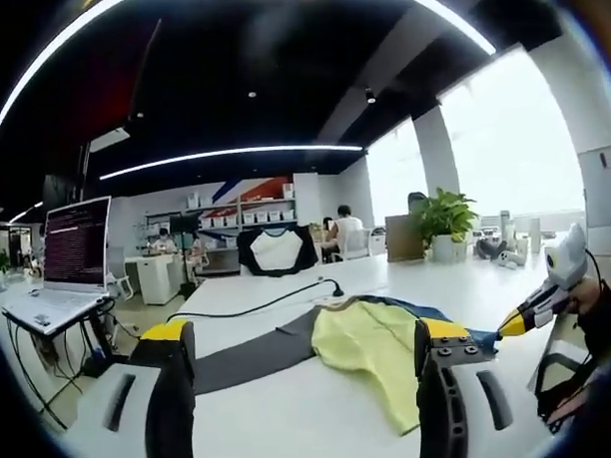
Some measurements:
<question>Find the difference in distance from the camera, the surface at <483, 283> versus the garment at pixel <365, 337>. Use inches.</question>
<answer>4.3 inches</answer>
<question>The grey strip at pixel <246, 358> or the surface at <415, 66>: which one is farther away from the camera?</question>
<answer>The surface at <415, 66></answer>
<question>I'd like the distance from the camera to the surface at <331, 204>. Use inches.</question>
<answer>224.5 inches</answer>
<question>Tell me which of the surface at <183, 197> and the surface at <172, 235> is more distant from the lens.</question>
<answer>The surface at <183, 197></answer>
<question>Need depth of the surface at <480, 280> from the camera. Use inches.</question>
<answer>19.5 inches</answer>
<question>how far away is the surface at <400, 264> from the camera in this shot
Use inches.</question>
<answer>38.0 inches</answer>
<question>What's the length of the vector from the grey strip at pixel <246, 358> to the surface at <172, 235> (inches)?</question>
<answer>174.8 inches</answer>
